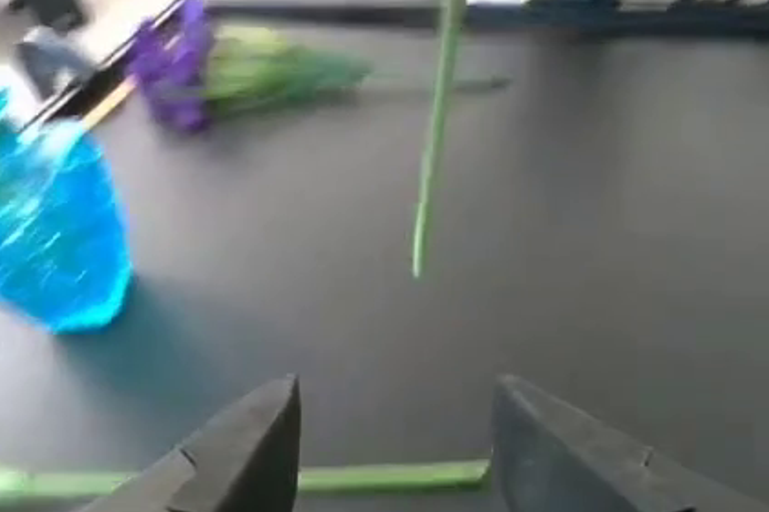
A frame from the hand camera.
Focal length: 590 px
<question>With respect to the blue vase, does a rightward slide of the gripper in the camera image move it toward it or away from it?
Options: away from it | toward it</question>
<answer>away from it</answer>
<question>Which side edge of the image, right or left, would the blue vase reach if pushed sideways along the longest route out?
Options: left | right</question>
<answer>right</answer>
